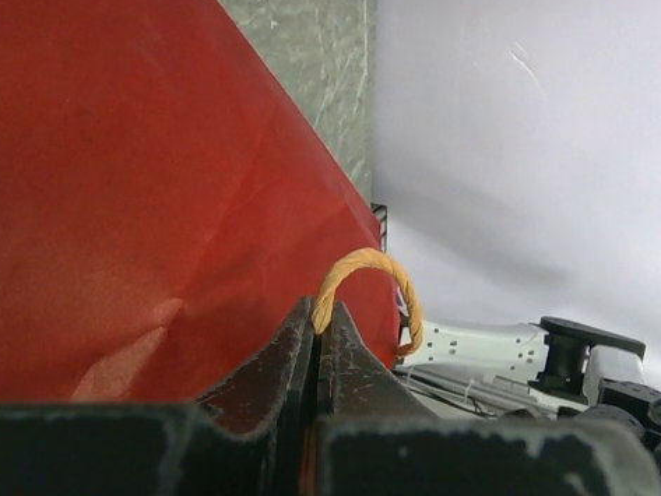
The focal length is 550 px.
Comparing the spot at (649, 105) and the spot at (45, 298), the more distant object is the spot at (649, 105).
The distance from the camera to the spot at (566, 264) is 83 cm.
Between the spot at (468, 401) and the spot at (545, 119), the object deeper in the scene is the spot at (468, 401).
The depth of the spot at (526, 21) is 72 cm.
The camera sees the spot at (309, 44) at a depth of 64 cm.
